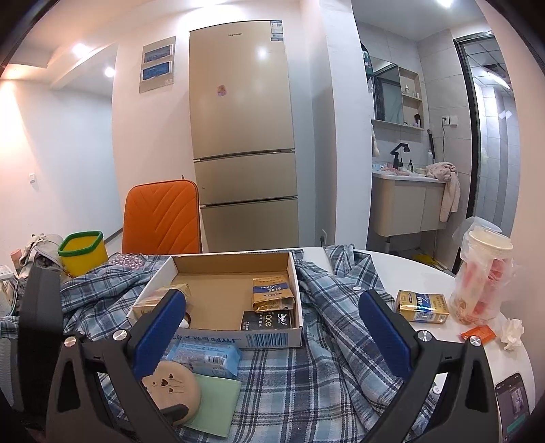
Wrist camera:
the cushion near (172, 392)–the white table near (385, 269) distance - 0.414 m
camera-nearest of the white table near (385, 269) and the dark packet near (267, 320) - the dark packet
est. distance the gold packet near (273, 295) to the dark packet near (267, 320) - 0.041 m
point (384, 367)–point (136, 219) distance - 0.756 m
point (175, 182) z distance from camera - 0.565 m
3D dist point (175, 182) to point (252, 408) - 0.587 m
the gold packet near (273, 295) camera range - 0.283 m
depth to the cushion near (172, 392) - 0.145 m
